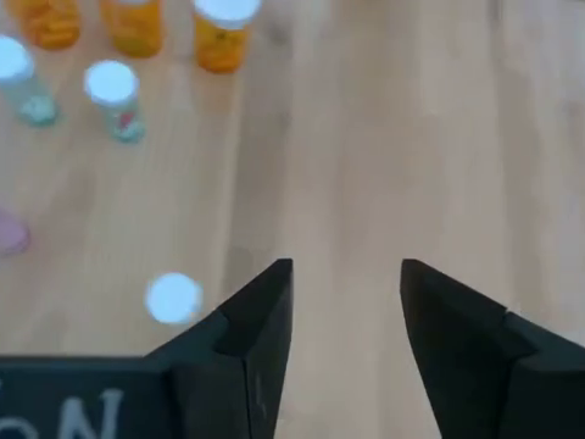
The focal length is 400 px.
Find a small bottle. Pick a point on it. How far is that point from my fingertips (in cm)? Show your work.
Where the fingertips would meet: at (345, 284), depth ≈ 10.9 cm
Small bottle: at (171, 299), depth ≈ 20.6 cm
Forward = object depth - fingertip depth = 20.6 - 10.9 = 9.7 cm
Right of the fingertips ≈ -8.2 cm
Down from the fingertips ≈ 2.4 cm
Straight-line distance = sqrt(forward^2 + right^2 + down^2) = sqrt(9.7^2 + (-8.2)^2 + 2.4^2) = 12.9 cm
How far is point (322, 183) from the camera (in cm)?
36.7
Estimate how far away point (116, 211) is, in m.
0.269
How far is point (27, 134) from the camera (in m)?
0.266
